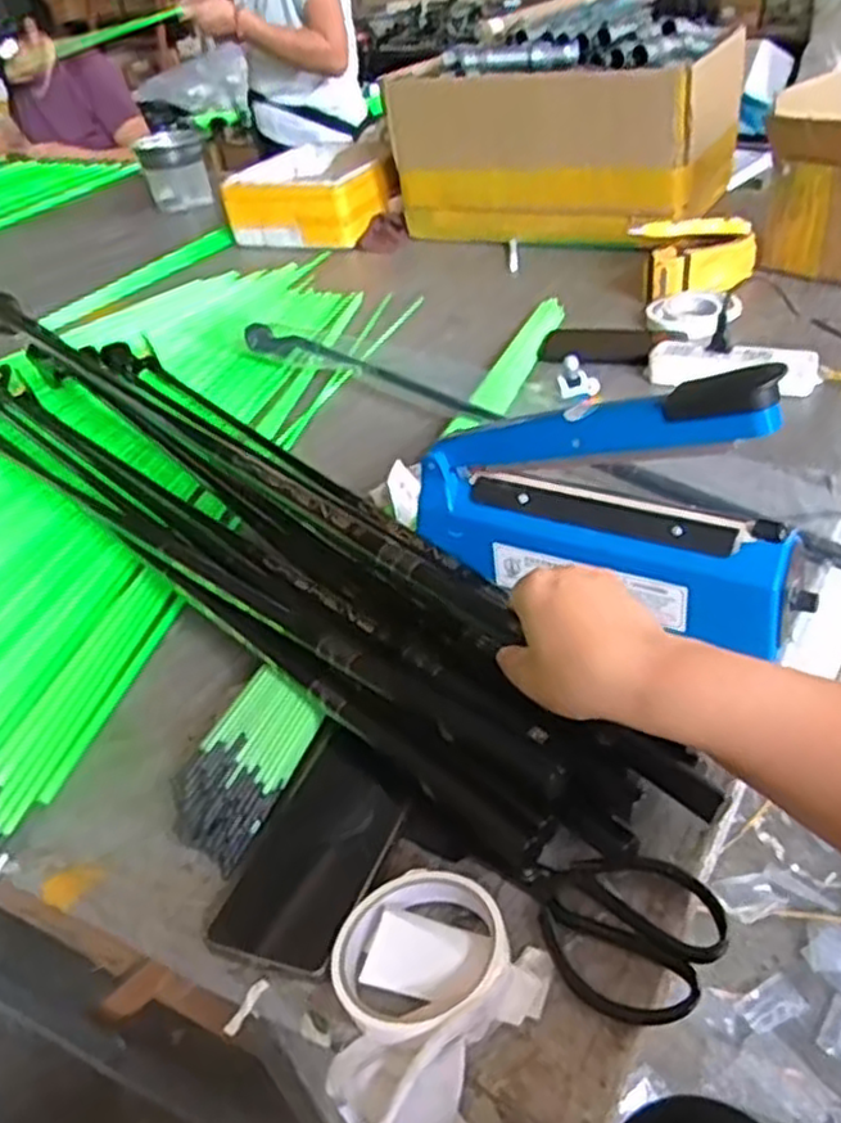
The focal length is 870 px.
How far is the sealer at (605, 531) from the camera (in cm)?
59.3
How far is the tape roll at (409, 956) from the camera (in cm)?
44.3
